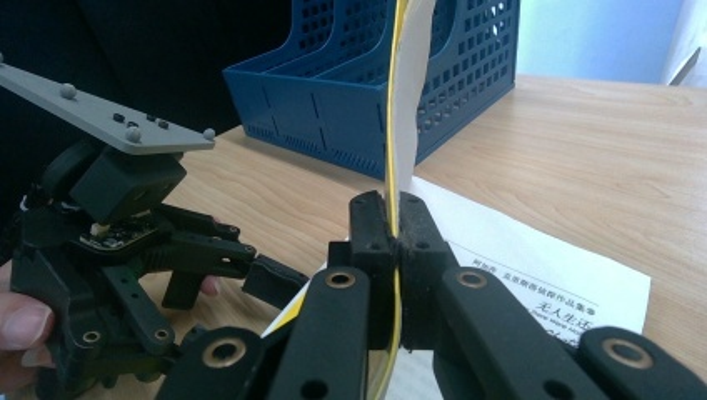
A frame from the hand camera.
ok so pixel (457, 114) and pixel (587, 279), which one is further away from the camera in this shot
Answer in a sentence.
My answer is pixel (457, 114).
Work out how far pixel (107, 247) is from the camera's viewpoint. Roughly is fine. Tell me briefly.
Roughly 0.16 m.
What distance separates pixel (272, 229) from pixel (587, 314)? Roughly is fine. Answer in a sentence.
My estimate is 0.23 m.
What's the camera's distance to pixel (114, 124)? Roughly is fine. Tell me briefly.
0.15 m, roughly.
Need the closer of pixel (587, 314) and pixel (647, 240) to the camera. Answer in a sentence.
The closer one is pixel (587, 314).
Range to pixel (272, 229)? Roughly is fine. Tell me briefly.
Estimated at 0.30 m.
